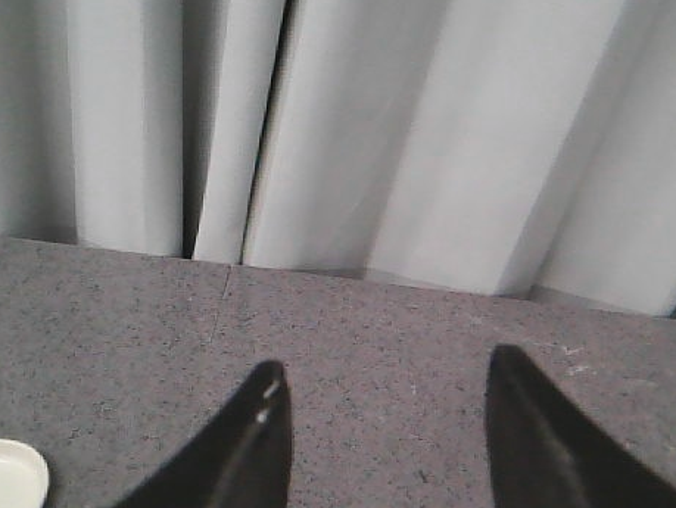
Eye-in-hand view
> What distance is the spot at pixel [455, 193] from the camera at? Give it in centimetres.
62.4
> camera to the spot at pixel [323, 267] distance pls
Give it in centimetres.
69.0
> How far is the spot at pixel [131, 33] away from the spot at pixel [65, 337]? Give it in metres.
0.238
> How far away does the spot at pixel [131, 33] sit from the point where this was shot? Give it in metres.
0.515
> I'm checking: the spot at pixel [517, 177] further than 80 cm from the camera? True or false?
false
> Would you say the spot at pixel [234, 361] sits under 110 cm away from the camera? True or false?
true
